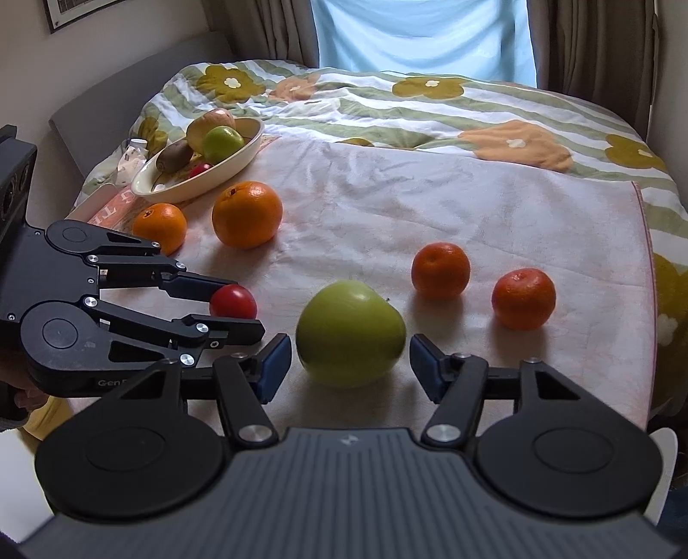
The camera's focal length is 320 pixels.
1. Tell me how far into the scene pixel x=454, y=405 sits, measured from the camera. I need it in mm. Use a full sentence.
The distance from the camera to pixel x=454, y=405 is 68 mm.
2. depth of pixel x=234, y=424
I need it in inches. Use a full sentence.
Looking through the camera, pixel x=234, y=424 is about 2.4 in away.
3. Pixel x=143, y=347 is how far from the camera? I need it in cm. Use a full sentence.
Pixel x=143, y=347 appears at a camera distance of 11.7 cm.
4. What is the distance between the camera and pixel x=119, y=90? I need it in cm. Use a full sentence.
The estimated depth of pixel x=119, y=90 from the camera is 99.6 cm.
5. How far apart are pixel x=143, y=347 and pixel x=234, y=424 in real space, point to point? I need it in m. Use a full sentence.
Taking depth into account, pixel x=143, y=347 and pixel x=234, y=424 are 0.086 m apart.
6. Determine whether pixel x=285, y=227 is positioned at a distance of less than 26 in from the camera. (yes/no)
Yes
